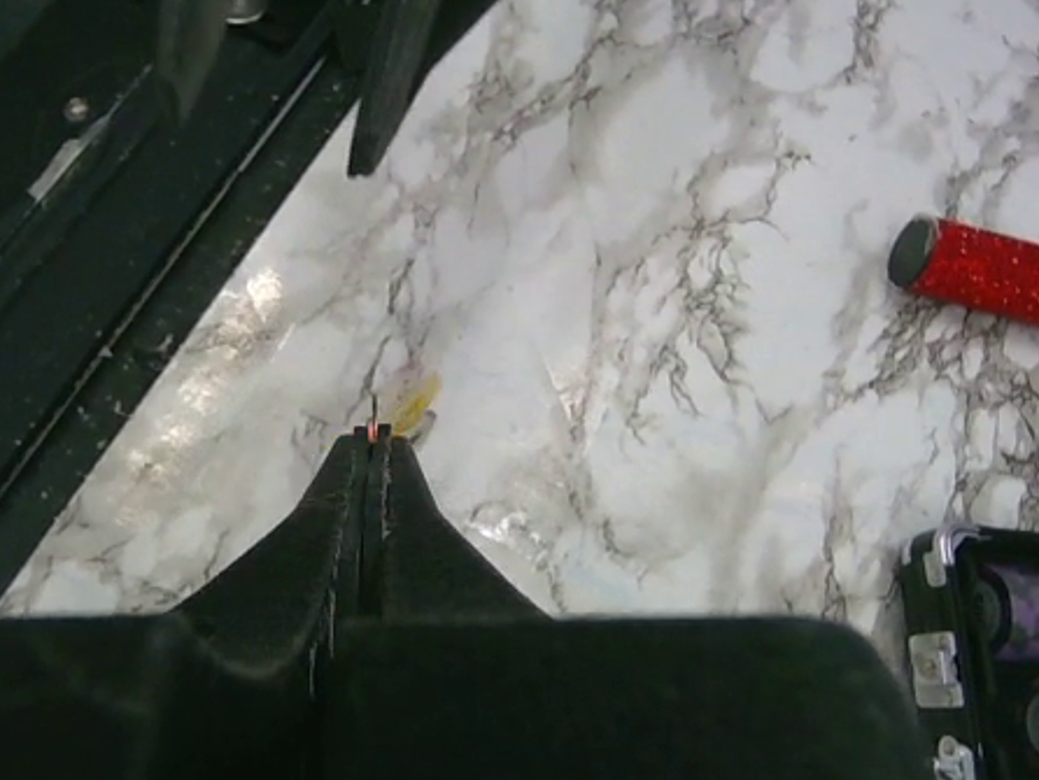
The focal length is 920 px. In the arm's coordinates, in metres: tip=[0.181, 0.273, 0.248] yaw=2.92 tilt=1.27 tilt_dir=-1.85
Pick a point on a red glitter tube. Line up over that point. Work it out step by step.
Red glitter tube: at (946, 261)
Where the gripper would land: (296, 613)
Error right in the image ≈ 0.304 m
Error up in the image ≈ 0.159 m
Image right, in the arm's axes = (cos(yaw), sin(yaw)) = (cos(2.92), sin(2.92)) = (-0.976, 0.220)
Image up, in the arm's axes = (-sin(yaw), cos(yaw)) = (-0.220, -0.976)
Move = error right × image right + error up × image up = 0.304 × (-0.976, 0.220) + 0.159 × (-0.220, -0.976) = (-0.332, -0.088) m
Target = tip + move = (0.181, 0.273) + (-0.332, -0.088) = (-0.151, 0.185) m
Distance to move = √((-0.332)² + (-0.088)²) = 0.343 m
Lined up already (within 0.02 m)? 0.343 ≥ 0.02, so no
